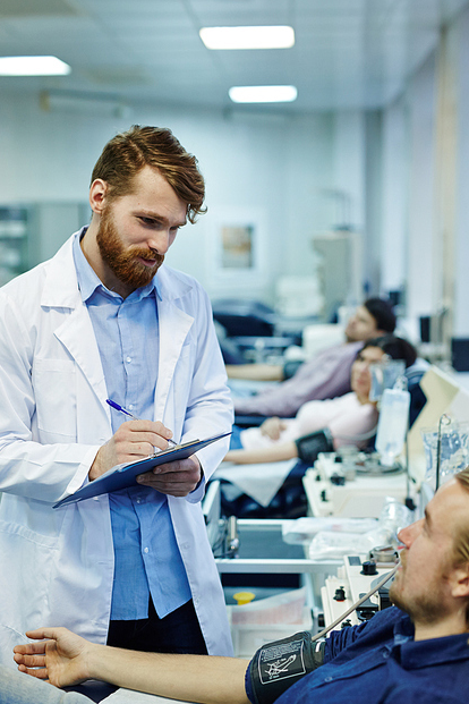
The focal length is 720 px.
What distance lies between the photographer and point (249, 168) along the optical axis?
5800 mm

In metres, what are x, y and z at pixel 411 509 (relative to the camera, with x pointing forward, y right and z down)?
(1.99, 0.49, 0.43)

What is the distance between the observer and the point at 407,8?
4146mm

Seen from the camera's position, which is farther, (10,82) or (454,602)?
(10,82)

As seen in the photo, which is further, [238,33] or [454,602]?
[238,33]

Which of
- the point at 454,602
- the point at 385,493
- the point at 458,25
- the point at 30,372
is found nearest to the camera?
the point at 454,602

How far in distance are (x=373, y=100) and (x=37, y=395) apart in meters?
6.30

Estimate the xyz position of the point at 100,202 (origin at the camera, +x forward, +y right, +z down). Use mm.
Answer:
(1480, -275, -307)

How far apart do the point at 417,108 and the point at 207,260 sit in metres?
2.53

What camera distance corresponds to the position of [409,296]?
252 inches

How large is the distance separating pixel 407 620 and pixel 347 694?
0.16 meters

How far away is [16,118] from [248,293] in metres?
3.09

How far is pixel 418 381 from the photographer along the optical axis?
2.91 metres

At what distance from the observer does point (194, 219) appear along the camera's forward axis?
1574 mm

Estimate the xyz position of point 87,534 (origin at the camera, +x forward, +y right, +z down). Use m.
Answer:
(1.43, -0.29, 0.36)

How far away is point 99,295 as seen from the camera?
1.55 metres

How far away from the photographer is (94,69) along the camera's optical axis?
4832 millimetres

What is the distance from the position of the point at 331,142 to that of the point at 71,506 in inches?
238

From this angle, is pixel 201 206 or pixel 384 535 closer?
pixel 201 206

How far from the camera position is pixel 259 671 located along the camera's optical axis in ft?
4.42

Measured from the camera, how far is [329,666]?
1.23m

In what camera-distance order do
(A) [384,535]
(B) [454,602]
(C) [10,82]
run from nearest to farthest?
(B) [454,602], (A) [384,535], (C) [10,82]

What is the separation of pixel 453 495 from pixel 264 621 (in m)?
1.06
